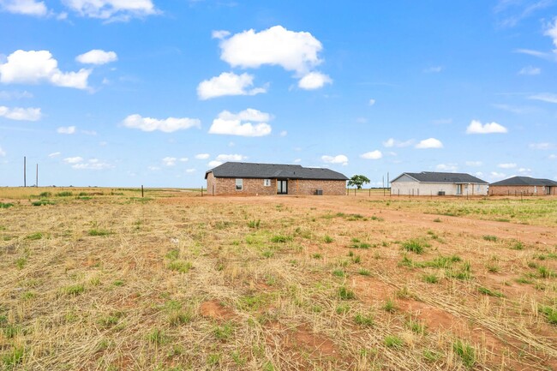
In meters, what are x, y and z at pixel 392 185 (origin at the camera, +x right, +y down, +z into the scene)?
(24.70, 0.00, 72.88)

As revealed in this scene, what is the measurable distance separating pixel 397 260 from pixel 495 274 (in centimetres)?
233

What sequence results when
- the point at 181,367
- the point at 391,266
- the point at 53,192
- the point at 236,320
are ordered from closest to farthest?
the point at 181,367
the point at 236,320
the point at 391,266
the point at 53,192

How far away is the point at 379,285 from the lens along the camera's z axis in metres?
7.06

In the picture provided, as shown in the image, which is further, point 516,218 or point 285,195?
point 285,195

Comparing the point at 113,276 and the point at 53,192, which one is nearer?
the point at 113,276

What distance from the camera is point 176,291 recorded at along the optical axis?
661 cm

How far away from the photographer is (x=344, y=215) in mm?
20547

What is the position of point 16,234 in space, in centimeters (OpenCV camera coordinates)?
(-1026, 191, 1312)

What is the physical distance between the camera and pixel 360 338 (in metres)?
4.71

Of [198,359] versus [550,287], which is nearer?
[198,359]

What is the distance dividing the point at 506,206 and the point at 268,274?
34080mm

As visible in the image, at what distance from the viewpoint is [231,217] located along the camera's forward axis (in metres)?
19.6

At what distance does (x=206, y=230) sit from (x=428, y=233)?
943 cm

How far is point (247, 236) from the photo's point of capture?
507 inches

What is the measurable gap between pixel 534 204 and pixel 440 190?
30978mm

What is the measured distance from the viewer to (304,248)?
422 inches

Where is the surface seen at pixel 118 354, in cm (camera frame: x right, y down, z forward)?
(-205, 216, 430)

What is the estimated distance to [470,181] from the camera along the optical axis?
2825 inches

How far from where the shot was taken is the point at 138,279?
7.41m

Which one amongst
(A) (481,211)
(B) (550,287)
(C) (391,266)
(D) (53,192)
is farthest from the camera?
(D) (53,192)

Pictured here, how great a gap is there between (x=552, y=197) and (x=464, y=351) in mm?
75155

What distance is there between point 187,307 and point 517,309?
5.73 meters
